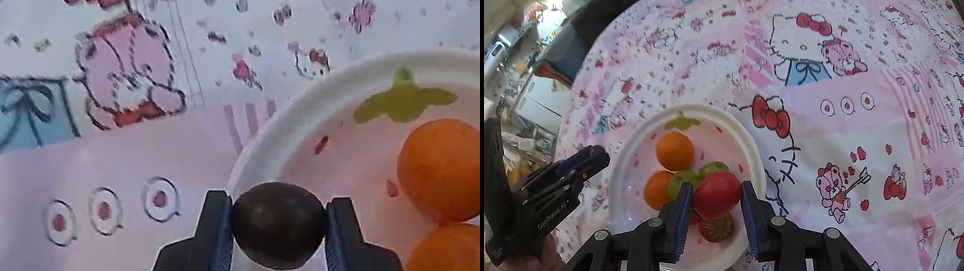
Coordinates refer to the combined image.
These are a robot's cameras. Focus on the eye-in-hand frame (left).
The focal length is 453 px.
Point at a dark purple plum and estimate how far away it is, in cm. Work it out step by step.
Position in the image: (280, 225)
Edge pixels: (233, 202), (319, 245)
Apparent span = √((319 − 233)² + (245 − 202)²) = 96 px
Real span ≈ 2.5 cm
Distance from the camera = focal length × real span ÷ apparent span = 453 × 2.5 ÷ 96 = 11.8 cm
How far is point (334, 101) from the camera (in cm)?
19.2
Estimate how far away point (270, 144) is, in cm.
17.7
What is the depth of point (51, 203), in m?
0.16
